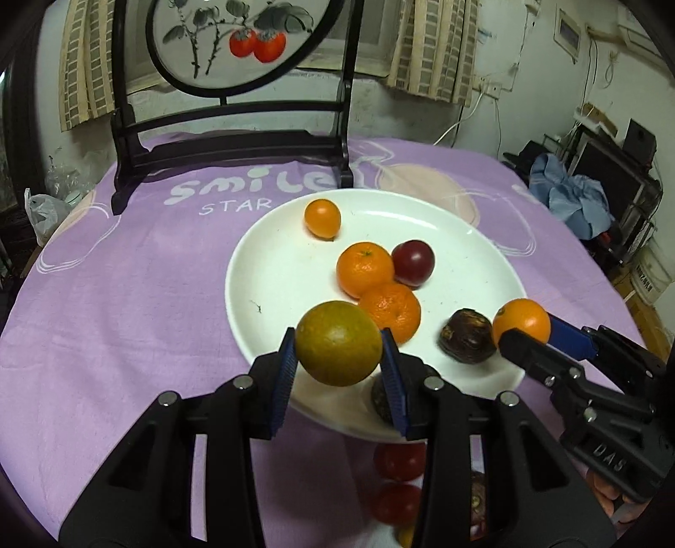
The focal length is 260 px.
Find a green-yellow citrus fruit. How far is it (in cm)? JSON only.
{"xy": [337, 344], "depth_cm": 9.3}
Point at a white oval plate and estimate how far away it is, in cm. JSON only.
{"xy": [261, 270], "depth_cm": 20.5}
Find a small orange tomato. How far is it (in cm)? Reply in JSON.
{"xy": [322, 218], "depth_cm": 24.0}
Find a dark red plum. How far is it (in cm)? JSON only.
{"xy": [413, 261], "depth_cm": 20.2}
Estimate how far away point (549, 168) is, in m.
0.762
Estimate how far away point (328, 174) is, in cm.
35.7
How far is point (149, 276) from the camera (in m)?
0.195
